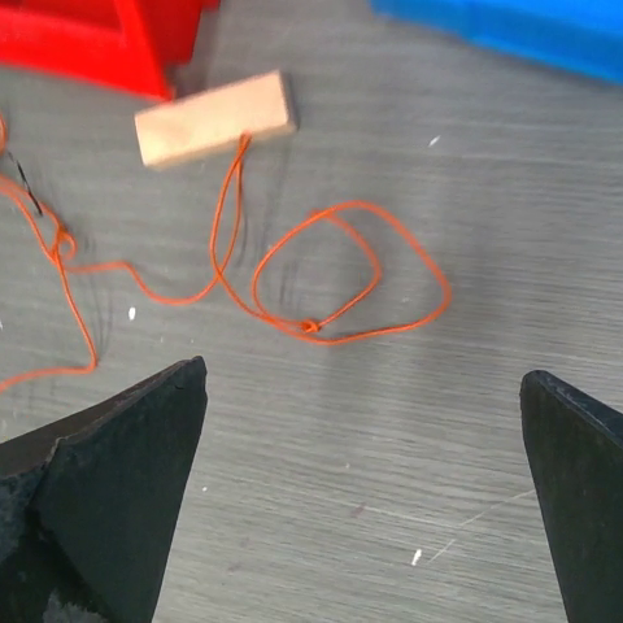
If the centre marker had to be moved to sit on the red bin seen at [107, 42], should the marker go right or left? left
Should a person facing the camera turn left to look at the small wooden block seen at [195, 126]? no
